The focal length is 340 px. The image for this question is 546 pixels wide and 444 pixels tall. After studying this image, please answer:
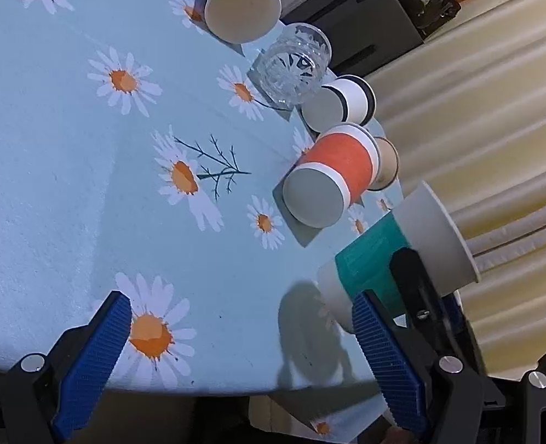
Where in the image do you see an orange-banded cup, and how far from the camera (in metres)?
[333, 175], 0.255 metres

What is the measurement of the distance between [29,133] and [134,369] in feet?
0.410

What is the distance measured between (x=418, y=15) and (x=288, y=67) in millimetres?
1097

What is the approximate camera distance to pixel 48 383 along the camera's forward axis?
0.202 ft

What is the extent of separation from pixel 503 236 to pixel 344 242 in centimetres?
79.2

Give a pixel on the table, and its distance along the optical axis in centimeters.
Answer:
(12, 193), 11.7 centimeters

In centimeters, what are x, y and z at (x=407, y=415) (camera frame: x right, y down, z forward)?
(3.3, 4.7, 6.8)

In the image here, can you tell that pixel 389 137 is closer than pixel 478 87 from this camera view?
No

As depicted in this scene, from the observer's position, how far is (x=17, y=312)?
104mm

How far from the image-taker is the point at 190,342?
16.7 centimetres

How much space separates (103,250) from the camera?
0.147m

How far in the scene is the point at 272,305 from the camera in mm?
231

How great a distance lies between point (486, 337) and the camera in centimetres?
83.5

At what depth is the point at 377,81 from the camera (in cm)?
124.3

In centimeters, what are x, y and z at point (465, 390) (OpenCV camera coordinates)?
(4.6, 4.0, 6.4)

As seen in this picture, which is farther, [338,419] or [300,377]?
[338,419]

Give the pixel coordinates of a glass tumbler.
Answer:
[293,72]

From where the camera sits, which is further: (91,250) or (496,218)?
(496,218)

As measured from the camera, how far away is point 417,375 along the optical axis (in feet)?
0.235

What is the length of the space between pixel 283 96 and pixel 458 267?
0.248 meters
